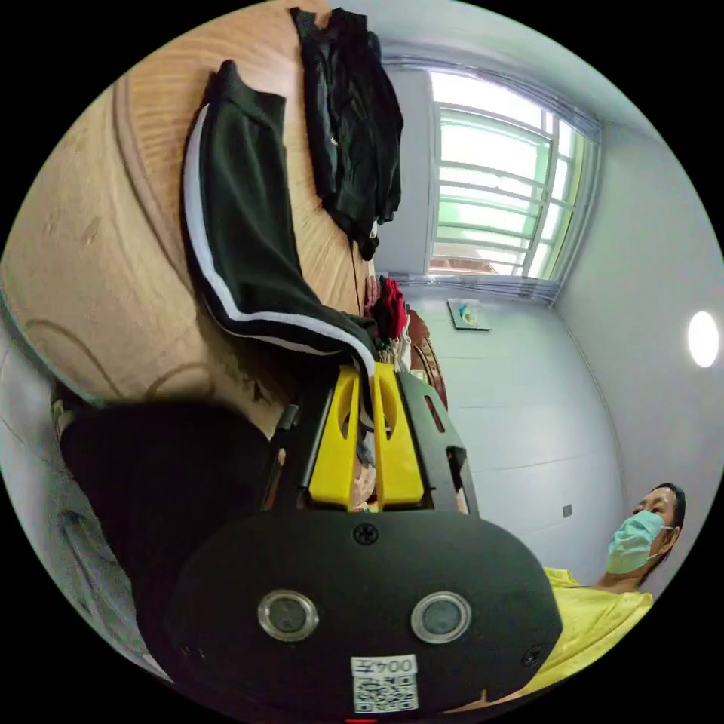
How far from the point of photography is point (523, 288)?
2.67 m

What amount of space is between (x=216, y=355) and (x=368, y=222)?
76.1 cm

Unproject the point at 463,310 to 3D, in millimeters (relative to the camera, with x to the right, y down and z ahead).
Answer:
(1352, -815, 2728)

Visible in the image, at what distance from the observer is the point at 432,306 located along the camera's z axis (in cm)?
284.6

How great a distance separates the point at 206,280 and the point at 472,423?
2.06 metres

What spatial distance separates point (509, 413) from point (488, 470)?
64.3 cm

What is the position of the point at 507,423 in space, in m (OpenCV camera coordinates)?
(1.350, 0.522, 1.744)

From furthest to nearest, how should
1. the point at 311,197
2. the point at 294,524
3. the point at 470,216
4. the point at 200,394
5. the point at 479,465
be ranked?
the point at 470,216
the point at 479,465
the point at 311,197
the point at 200,394
the point at 294,524

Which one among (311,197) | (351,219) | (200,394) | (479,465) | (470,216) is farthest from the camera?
(470,216)

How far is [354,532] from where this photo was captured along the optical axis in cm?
4.7

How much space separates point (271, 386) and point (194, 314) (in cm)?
12.4

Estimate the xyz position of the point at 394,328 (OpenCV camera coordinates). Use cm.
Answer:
(17.4, -25.4, 131.9)

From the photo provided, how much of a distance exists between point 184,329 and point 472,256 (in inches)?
134.36

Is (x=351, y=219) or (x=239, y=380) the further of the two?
(x=351, y=219)

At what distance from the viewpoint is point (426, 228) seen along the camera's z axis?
7.227 ft

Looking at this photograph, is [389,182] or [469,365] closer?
[389,182]

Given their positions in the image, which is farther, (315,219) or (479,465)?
(479,465)

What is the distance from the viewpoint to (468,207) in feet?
6.63

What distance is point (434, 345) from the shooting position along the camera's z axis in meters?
2.40

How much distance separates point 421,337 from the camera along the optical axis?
238.8 centimetres

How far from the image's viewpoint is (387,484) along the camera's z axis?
0.213ft

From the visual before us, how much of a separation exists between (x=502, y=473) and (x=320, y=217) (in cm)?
207.6

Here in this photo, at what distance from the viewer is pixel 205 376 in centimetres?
14.8
